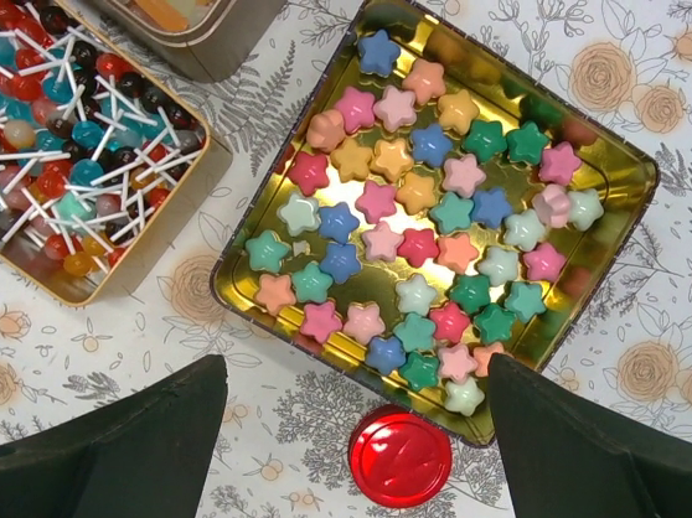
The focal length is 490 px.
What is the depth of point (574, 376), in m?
0.306
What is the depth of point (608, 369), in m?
0.306
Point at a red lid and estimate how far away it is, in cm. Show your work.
Pixel: (401, 455)
Opposite edges: (352, 437), (443, 483)
Size in the image = sqrt((443 - 352)^2 + (483 - 437)^2) = 102 px
True size ≈ 6.3 cm
Depth = focal length * true size / size in the image = 490 * 6.3 / 102 = 30.3 cm
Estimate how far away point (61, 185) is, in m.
0.259
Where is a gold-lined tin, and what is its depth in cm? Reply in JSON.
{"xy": [618, 170], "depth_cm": 25.7}
